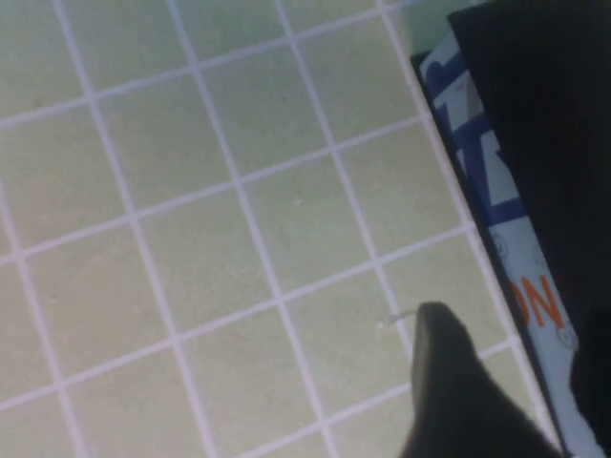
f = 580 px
Give me the range from the camera to pixel (271, 256).
A. 0.21 m
B. 0.64 m
C. 0.12 m
D. 0.36 m
=> A. 0.21 m
Give me the range from the camera to pixel (219, 160).
A. 0.21 m
B. 0.42 m
C. 0.05 m
D. 0.11 m
=> A. 0.21 m
Give me the range from the camera to pixel (373, 138).
A. 0.22 m
B. 0.12 m
=> A. 0.22 m
Give me the range from the camera to pixel (427, 205).
A. 0.44 m
B. 0.22 m
=> B. 0.22 m
Give me the range from the camera to pixel (49, 268).
A. 0.07 m
B. 0.33 m
C. 0.12 m
D. 0.20 m
=> D. 0.20 m
